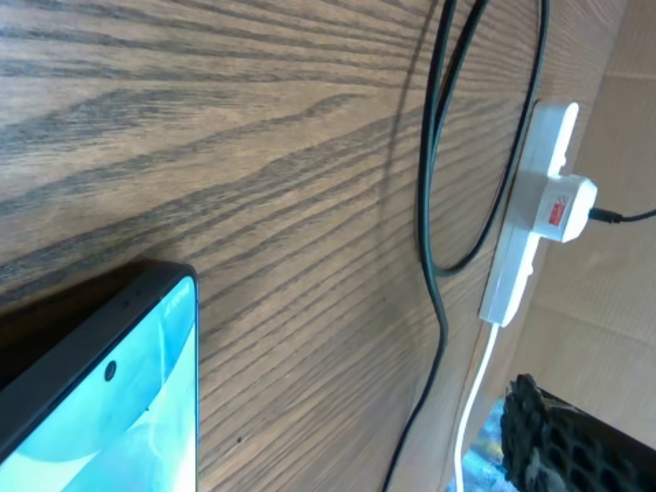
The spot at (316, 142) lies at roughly 14.1 centimetres from the camera.
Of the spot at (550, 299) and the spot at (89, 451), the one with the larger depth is the spot at (550, 299).
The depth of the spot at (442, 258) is 29.1 centimetres.
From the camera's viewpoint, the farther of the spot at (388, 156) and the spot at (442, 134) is the spot at (442, 134).
